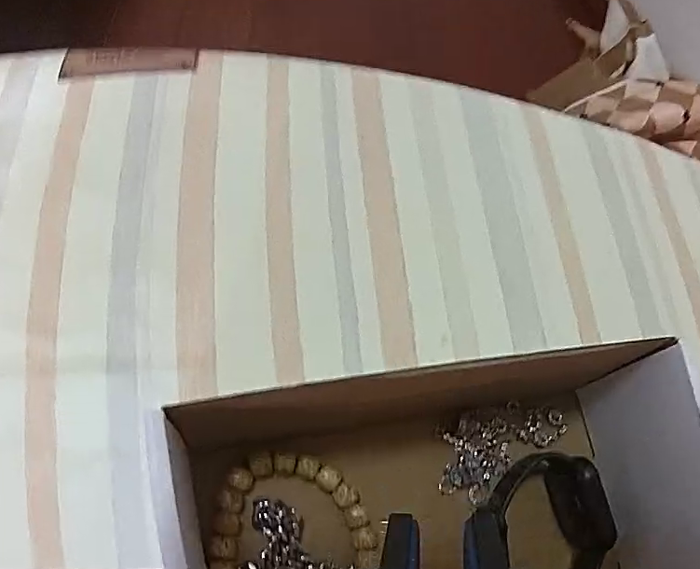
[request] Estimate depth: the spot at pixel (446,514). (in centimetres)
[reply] About 20.8 centimetres
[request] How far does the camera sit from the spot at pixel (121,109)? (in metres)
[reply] About 0.259 metres
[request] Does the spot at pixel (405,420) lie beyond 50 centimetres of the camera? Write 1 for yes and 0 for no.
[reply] 0
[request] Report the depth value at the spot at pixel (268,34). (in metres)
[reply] About 0.927 metres
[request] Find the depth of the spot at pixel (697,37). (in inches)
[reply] About 33.0 inches
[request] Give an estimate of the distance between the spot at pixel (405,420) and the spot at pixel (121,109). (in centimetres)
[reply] About 20.0 centimetres
